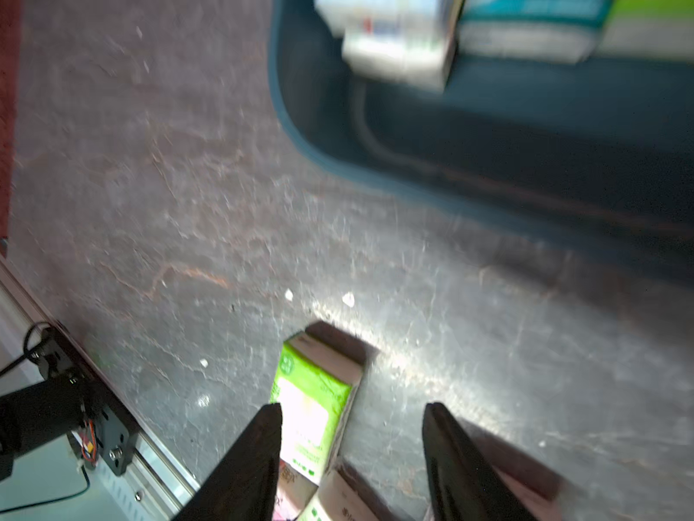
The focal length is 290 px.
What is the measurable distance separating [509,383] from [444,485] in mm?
100

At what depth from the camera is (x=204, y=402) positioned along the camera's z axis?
0.270m

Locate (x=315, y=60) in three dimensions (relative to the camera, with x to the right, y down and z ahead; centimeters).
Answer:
(-1.4, -8.7, 13.4)

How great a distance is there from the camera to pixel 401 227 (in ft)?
0.573

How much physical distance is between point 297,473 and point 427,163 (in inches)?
8.49

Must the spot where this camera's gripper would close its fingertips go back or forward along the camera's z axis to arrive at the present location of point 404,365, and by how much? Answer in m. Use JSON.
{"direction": "forward", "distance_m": 0.087}

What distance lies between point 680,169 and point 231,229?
25.7cm

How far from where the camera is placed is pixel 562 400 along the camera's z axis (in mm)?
149

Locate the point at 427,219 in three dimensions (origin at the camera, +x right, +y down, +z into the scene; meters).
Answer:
(0.047, -0.022, 0.168)

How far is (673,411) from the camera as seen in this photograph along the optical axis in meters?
0.131

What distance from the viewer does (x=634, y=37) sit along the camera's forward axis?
0.354ft

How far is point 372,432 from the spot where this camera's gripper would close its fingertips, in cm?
11.9

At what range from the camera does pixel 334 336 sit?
20.3 centimetres

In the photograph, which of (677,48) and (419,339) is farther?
(419,339)

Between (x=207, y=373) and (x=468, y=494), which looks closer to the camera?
(x=468, y=494)

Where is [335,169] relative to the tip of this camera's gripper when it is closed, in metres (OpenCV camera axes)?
(-0.005, -0.082, 0.019)

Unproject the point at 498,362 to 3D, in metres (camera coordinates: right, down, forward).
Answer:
(0.082, 0.051, 0.160)

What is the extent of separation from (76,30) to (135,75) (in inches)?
4.52

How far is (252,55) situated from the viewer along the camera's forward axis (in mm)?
208

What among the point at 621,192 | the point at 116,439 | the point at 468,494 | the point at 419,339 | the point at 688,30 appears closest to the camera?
the point at 468,494

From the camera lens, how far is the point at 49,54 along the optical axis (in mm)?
328

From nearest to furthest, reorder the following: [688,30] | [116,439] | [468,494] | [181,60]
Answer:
[468,494]
[688,30]
[181,60]
[116,439]

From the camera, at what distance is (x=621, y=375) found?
0.451 feet

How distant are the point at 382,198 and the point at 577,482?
0.564 ft

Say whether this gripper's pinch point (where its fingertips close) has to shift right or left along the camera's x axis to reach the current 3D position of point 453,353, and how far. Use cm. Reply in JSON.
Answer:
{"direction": "right", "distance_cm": 6.1}

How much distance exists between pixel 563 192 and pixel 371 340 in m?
0.128
